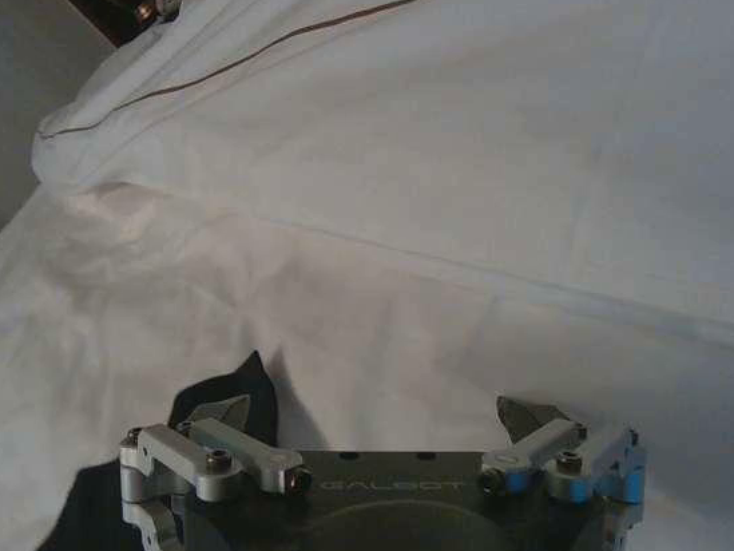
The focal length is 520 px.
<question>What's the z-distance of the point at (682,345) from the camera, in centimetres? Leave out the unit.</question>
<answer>18.2</answer>
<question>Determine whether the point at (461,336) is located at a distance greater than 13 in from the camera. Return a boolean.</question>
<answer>false</answer>
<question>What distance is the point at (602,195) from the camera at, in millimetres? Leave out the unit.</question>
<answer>205</answer>
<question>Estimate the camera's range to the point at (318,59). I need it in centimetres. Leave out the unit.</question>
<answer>35.0</answer>
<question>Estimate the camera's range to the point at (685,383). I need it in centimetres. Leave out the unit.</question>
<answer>17.8</answer>
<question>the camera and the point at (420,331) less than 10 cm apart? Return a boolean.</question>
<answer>false</answer>
